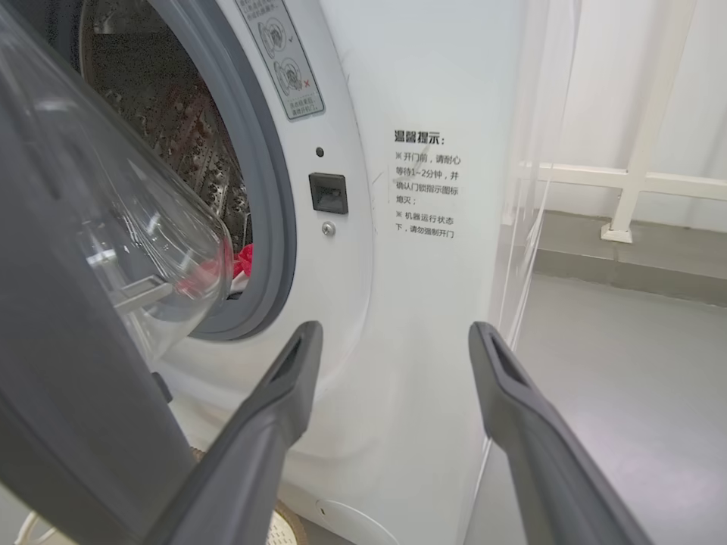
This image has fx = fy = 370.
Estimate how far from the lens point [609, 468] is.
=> 490 millimeters
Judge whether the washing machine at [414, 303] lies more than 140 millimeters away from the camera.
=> yes
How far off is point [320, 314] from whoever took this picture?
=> 270 millimeters
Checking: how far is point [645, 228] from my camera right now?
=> 886 millimeters
